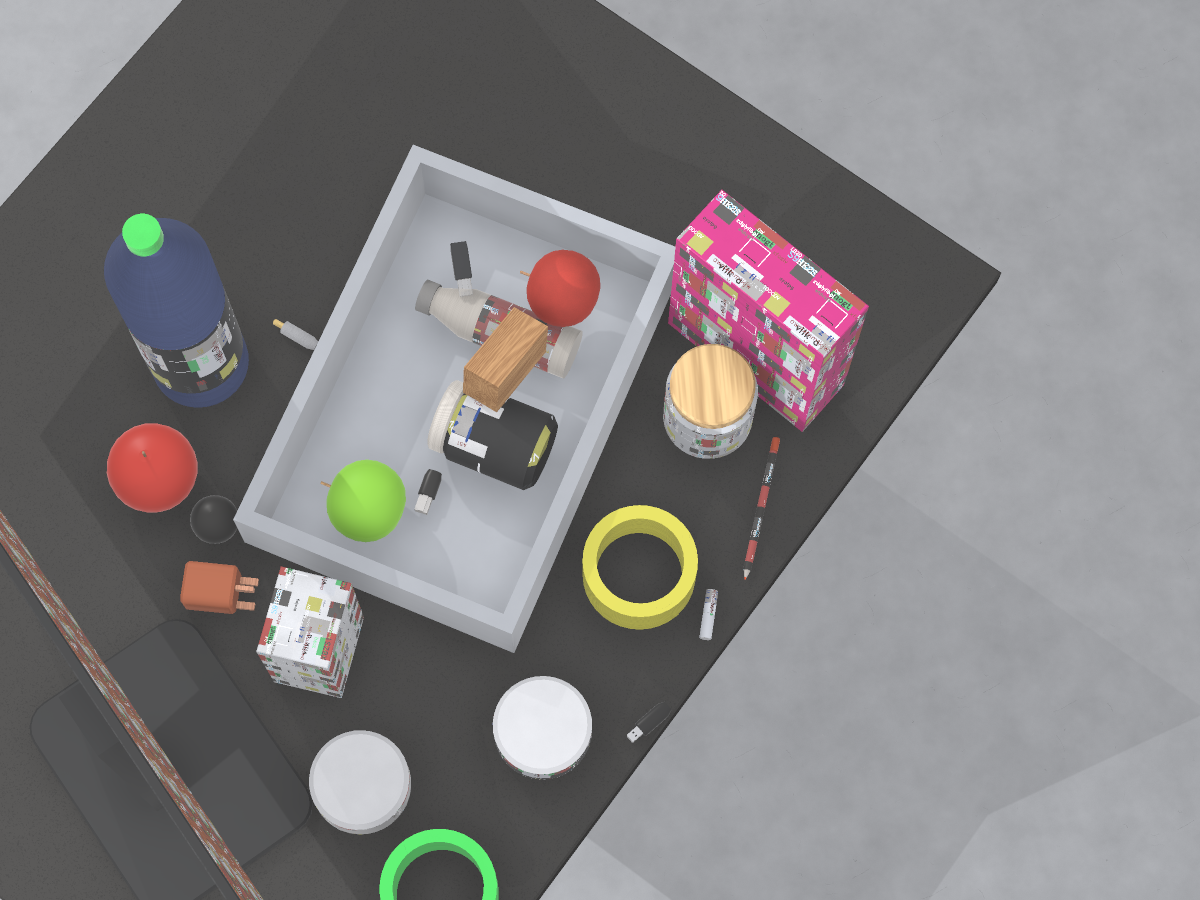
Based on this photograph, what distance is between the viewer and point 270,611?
203.2cm

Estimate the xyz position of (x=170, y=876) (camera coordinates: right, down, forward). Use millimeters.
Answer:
(-364, 361, 2081)

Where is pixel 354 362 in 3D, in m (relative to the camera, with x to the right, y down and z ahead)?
(-0.223, -0.079, 2.226)

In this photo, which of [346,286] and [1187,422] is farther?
[1187,422]

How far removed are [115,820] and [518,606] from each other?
39.0 centimetres

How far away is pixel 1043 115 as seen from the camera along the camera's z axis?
2.976 m

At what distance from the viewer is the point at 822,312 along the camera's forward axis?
202.6 centimetres

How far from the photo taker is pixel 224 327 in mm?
2097

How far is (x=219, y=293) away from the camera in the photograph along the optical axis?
2.051 metres

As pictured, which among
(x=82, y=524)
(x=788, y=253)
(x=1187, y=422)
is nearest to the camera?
(x=788, y=253)

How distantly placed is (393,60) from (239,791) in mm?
704

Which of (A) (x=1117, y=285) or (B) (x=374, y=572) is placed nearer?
(B) (x=374, y=572)

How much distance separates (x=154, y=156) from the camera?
2287 mm

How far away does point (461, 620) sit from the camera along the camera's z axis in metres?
2.111

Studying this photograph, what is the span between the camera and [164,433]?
2141 mm

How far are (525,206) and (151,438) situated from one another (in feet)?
1.281

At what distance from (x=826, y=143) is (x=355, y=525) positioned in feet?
3.493
